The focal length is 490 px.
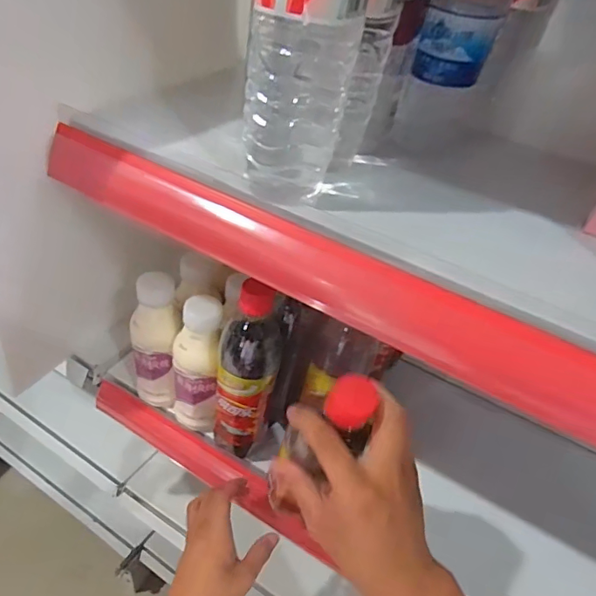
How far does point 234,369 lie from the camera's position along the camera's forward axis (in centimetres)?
47.6

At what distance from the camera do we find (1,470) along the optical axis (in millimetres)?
1194

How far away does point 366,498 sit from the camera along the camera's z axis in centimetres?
30.5

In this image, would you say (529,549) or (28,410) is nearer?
(529,549)

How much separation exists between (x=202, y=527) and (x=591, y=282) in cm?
38.3

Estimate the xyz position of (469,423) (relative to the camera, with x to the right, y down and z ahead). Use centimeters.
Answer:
(22.1, 17.8, 67.5)

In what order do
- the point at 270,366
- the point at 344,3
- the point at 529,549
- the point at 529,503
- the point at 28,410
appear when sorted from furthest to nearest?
1. the point at 28,410
2. the point at 529,503
3. the point at 529,549
4. the point at 270,366
5. the point at 344,3

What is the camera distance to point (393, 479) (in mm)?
318

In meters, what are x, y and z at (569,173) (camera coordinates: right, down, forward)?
(0.256, -0.109, 0.557)

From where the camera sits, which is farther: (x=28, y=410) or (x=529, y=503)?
(x=28, y=410)

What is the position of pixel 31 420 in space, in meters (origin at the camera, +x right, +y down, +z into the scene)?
(-0.530, 0.245, 0.878)

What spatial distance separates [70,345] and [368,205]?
1.376 feet

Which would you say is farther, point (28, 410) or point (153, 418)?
point (28, 410)

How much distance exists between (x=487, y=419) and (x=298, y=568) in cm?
38.2

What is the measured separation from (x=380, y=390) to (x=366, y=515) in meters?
0.082

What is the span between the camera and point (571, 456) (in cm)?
59.5

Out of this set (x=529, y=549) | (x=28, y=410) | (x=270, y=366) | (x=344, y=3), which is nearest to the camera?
(x=344, y=3)

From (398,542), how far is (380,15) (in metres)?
0.348

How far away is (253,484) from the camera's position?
553 millimetres

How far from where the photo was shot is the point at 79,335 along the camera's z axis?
610 mm

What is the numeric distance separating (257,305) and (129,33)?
273mm

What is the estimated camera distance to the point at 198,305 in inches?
19.63

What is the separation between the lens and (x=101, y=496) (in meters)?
1.033
